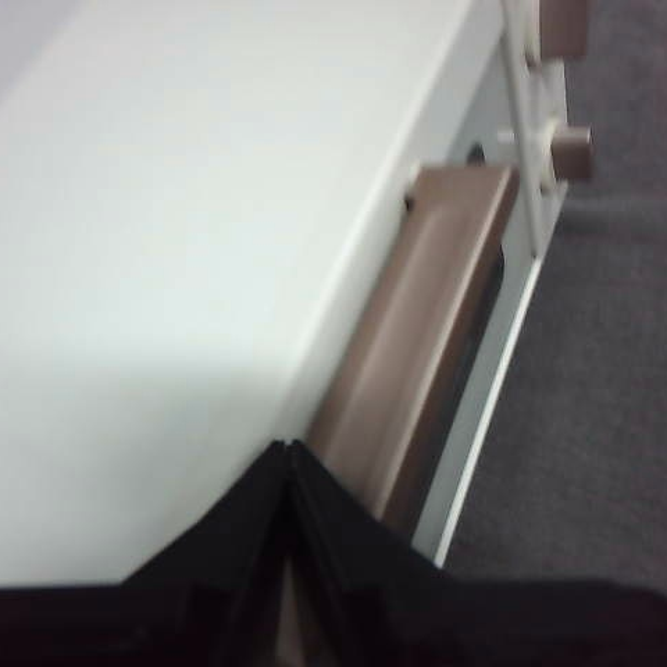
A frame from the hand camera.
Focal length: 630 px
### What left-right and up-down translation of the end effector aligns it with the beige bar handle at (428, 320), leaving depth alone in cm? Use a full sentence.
For the TCP to aim directly at the beige bar handle at (428, 320), the required in-plane correction is 3.4 cm right and 2.0 cm up.

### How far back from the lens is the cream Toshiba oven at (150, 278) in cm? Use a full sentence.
The camera is separated from the cream Toshiba oven at (150, 278) by 16.6 cm.

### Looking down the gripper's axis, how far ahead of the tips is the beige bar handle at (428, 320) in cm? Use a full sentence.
Depth-wise, along the approach, the beige bar handle at (428, 320) lies in front of the fingers by 4.0 cm.

